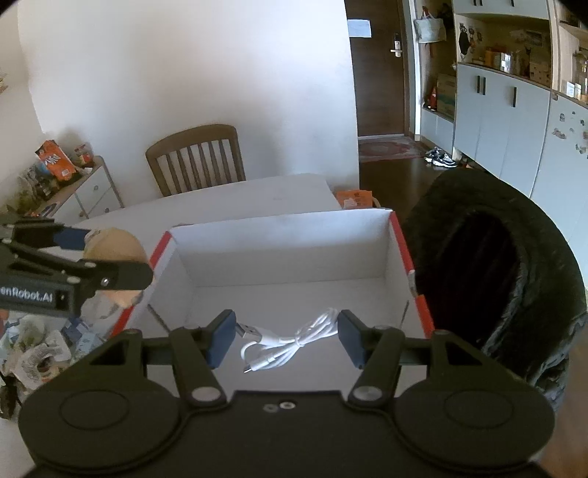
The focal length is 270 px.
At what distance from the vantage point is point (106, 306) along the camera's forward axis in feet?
1.291

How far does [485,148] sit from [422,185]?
63.7 centimetres

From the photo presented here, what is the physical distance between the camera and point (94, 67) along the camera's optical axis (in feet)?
2.694

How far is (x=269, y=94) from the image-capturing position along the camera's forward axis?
3.516 feet

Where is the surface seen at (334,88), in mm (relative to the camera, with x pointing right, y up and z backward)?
(211, 735, -1070)

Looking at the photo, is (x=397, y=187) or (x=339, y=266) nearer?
(x=339, y=266)

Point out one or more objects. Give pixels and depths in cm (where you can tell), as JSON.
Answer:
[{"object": "coiled white USB cable", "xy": [294, 340]}, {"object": "black padded seat", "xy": [496, 276], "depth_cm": 40.6}, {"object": "wooden chair", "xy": [197, 158], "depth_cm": 122.7}]

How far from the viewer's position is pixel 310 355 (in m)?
0.288

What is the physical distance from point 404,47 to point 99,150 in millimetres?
2900

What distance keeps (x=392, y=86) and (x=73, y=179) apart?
2.962 metres

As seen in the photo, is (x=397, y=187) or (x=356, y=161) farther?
(x=397, y=187)

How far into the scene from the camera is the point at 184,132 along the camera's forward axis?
1.094 m

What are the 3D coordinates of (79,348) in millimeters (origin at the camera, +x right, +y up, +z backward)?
(-298, -138, -290)

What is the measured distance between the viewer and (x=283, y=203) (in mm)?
541

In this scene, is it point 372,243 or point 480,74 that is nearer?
point 372,243

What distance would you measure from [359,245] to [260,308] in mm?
149

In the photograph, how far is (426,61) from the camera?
2028 mm

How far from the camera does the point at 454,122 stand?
75.10 inches
